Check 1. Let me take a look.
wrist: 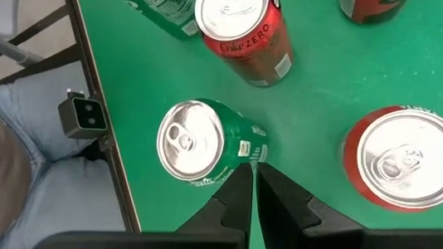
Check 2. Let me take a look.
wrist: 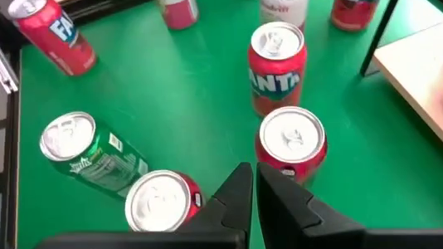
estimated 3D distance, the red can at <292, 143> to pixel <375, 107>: 20.9 centimetres
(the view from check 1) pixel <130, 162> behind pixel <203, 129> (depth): 17.0 centimetres
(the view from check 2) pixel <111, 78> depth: 46.5 centimetres
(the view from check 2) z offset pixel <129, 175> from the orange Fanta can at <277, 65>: 4.2 centimetres
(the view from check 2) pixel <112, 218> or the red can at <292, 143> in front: the red can at <292, 143>
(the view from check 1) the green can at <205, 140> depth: 18.7 centimetres
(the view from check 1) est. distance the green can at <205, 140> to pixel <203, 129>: 0.8 centimetres
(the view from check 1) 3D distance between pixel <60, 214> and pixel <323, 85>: 59.6 centimetres
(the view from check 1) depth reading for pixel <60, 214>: 58.7 centimetres
